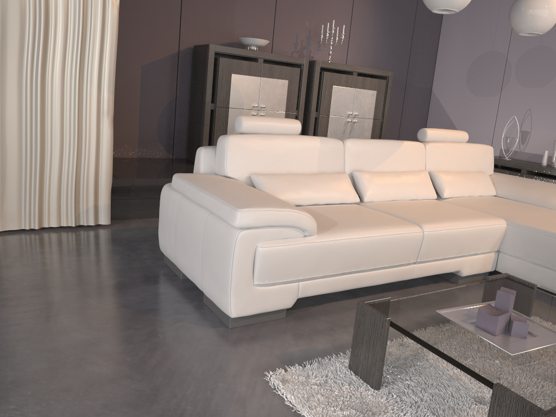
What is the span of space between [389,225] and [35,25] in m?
2.32

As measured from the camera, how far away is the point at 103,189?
10.6 feet

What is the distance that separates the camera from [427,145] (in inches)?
134

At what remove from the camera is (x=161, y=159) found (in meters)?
4.52

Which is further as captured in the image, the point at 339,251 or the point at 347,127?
the point at 347,127

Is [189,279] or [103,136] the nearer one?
[189,279]

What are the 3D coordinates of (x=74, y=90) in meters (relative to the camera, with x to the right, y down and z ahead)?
(-1.27, -0.59, 3.00)

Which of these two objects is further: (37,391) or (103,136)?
(103,136)

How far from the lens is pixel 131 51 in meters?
4.25

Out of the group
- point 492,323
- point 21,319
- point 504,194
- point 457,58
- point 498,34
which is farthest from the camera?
point 457,58

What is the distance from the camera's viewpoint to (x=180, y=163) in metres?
4.40

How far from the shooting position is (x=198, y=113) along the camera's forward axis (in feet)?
14.5

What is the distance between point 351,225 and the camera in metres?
2.31

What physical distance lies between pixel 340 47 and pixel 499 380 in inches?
181

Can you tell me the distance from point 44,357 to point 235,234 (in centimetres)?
81

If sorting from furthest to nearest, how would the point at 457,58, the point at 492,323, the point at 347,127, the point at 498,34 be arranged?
the point at 457,58 > the point at 498,34 > the point at 347,127 > the point at 492,323

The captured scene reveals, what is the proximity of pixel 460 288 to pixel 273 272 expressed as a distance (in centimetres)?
78

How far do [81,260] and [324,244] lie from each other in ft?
4.54

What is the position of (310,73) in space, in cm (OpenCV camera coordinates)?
(33, -114, 490)

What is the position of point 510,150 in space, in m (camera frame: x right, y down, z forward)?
(2.61, -0.39, 5.40)

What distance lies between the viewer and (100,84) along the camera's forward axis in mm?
3089

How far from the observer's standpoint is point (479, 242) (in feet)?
9.03

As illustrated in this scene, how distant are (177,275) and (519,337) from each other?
64.6 inches
